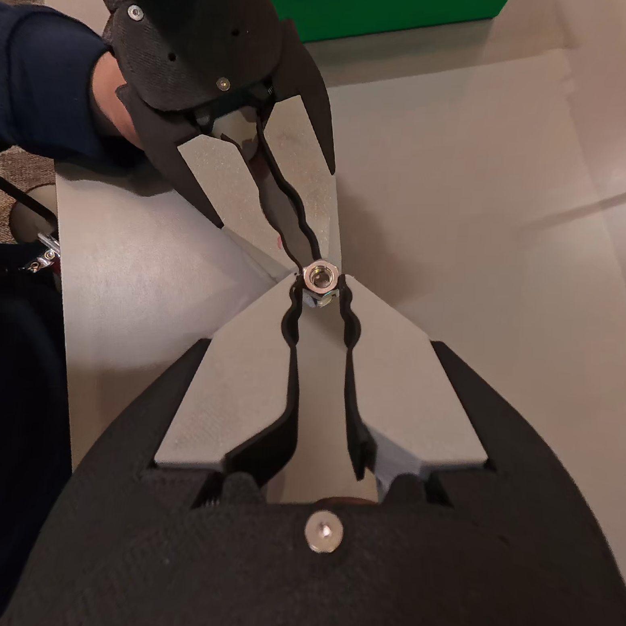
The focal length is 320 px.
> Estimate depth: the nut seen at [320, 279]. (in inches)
From the lens, the nut seen at [320, 279] is about 6.2 inches away.
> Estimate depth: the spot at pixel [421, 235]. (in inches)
From the lens, the spot at pixel [421, 235] is about 10.4 inches away.
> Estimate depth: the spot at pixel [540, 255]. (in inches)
From the lens, the spot at pixel [540, 255] is about 10.4 inches away.
